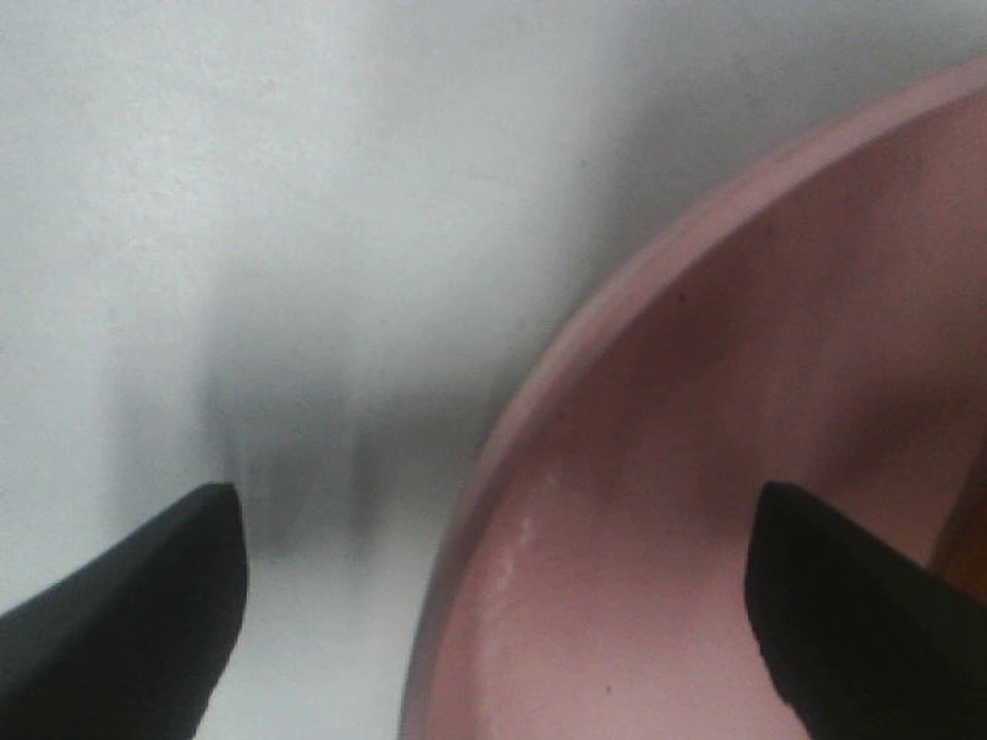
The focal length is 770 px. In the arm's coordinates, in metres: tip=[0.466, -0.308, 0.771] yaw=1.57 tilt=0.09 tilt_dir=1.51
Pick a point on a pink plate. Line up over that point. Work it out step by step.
Pink plate: at (648, 511)
Where the gripper would land: (492, 525)
Offset right in the picture ≈ 0.026 m
Offset up in the picture ≈ 0.001 m
Picture right, in the arm's axes = (cos(yaw), sin(yaw)) = (cos(1.57), sin(1.57)) = (0.001, 1.000)
Picture up, in the arm's axes = (-sin(yaw), cos(yaw)) = (-1.000, 0.001)
Move = offset right × picture right + offset up × picture up = 0.026 × (0.001, 1.000) + 0.001 × (-1.000, 0.001) = (-0.001, 0.026) m
Goal = tip + move = (0.466, -0.308) + (-0.001, 0.026) = (0.465, -0.282) m
Distance to move = √((-0.001)² + 0.026²) = 0.026 m
Lined up before the move (within 0.02 m)? 0.026 ≥ 0.02, so no
